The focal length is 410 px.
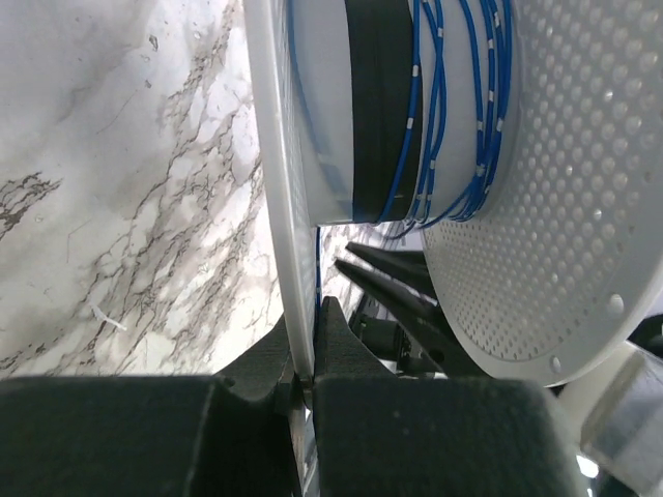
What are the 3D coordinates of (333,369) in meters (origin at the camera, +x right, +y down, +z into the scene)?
(0.000, 0.023, 0.081)

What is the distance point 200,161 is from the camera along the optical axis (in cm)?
28.0

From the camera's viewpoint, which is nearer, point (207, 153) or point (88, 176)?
point (88, 176)

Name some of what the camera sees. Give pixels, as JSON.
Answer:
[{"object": "thin blue cable", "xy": [442, 113]}]

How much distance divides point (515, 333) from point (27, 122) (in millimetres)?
214

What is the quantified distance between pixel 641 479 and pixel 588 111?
0.126 m

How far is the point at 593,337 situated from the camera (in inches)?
3.69

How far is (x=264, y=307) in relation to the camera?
0.377 metres

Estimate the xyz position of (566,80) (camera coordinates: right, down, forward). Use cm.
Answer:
(5.8, -4.3, 10.0)

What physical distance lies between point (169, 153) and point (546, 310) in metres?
0.229

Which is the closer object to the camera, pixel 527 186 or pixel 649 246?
pixel 649 246

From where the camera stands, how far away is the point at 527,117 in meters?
0.116

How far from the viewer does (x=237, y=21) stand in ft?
1.001

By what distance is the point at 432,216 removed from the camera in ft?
0.447

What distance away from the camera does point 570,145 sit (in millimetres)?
101

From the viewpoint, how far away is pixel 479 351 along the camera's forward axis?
0.497ft

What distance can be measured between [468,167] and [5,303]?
195mm

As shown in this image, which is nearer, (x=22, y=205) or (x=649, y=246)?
(x=649, y=246)
